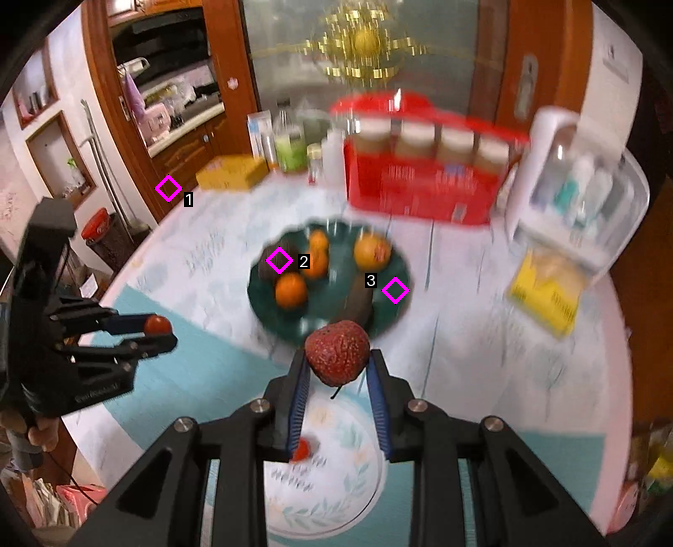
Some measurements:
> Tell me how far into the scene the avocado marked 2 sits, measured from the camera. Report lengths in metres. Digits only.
0.366
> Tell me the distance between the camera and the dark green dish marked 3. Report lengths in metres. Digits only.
0.366
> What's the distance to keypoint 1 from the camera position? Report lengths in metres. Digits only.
1.141
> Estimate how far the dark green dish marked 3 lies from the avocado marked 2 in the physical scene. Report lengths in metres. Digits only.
0.174
